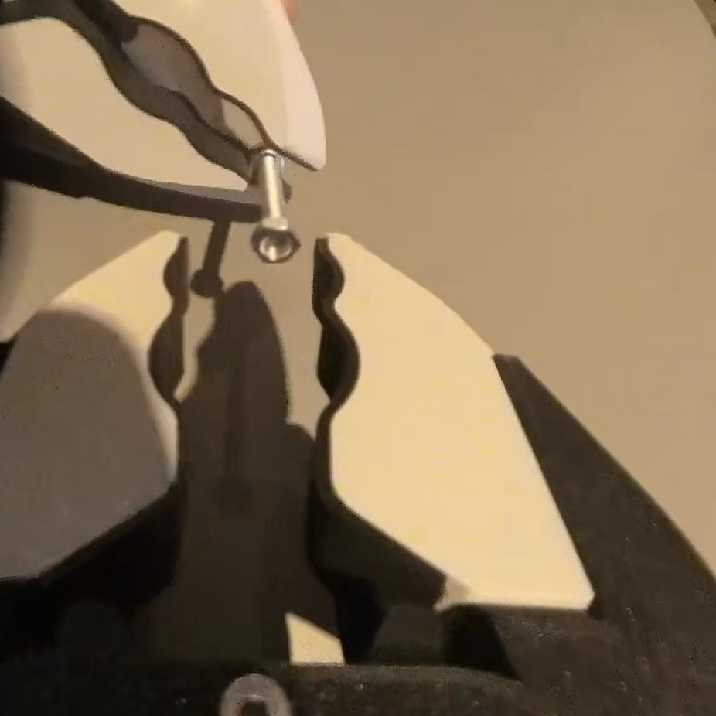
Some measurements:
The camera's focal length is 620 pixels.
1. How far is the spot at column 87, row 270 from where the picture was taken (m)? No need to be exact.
0.17 m
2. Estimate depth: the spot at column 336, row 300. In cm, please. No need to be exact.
10 cm
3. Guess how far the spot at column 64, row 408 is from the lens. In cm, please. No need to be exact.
8 cm
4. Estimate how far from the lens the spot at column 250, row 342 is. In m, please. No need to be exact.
0.19 m
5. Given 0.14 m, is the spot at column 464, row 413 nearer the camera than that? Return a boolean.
True
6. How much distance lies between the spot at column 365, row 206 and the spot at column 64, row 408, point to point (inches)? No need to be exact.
6 in
